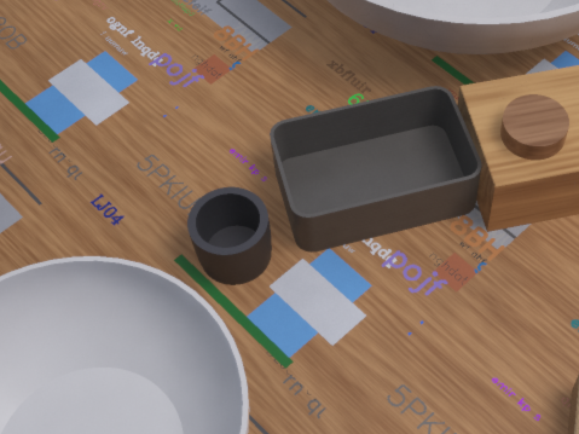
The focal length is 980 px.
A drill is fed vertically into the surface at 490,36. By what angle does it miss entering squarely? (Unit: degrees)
79
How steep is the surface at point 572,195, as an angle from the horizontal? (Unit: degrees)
90
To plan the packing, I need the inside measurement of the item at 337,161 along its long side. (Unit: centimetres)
10.1
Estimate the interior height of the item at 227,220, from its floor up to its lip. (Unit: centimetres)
3.0
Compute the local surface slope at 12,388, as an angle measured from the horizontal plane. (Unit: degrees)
33
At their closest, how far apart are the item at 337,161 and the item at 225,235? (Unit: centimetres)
1.2
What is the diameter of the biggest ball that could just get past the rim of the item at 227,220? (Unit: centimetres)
3.3
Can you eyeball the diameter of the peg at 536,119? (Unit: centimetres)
3.5
